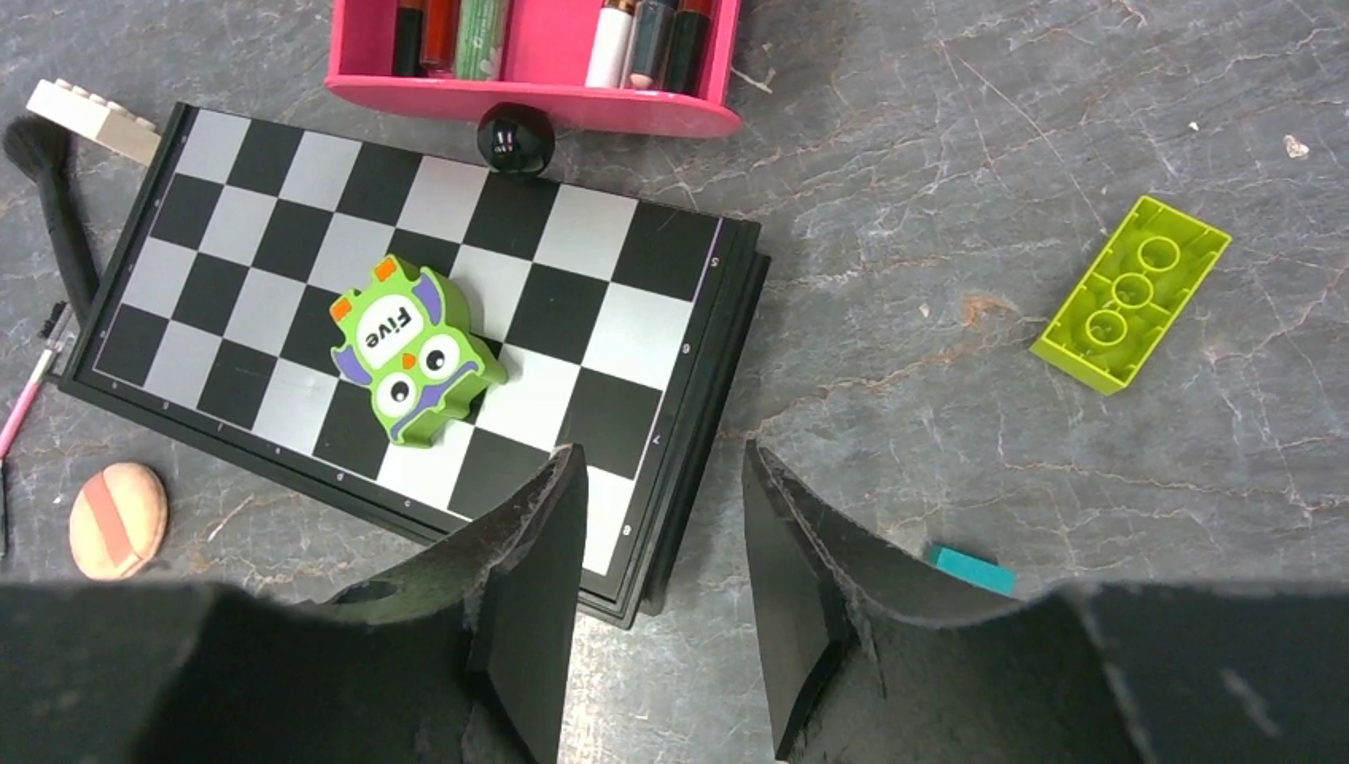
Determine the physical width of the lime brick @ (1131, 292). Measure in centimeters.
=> 3.4
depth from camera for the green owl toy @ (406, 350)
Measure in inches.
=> 10.6
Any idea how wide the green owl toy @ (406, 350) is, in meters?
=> 0.051
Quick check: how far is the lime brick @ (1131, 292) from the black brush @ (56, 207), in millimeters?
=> 556
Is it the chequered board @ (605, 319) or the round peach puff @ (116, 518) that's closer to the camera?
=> chequered board
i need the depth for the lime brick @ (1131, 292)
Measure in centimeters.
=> 24.6
